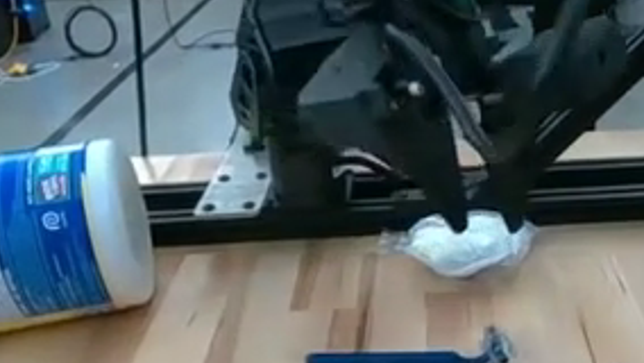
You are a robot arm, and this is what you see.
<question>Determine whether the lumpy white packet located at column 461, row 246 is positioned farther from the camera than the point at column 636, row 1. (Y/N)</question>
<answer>N</answer>
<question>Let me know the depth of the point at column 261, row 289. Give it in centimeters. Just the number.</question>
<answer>49.9</answer>
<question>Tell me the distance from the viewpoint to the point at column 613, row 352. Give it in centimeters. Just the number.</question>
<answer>39.1</answer>
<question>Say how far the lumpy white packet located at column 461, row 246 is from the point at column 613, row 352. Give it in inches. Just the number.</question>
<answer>4.6</answer>
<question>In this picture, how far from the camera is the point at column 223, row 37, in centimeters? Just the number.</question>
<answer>434.0</answer>
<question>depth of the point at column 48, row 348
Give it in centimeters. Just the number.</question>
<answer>46.8</answer>
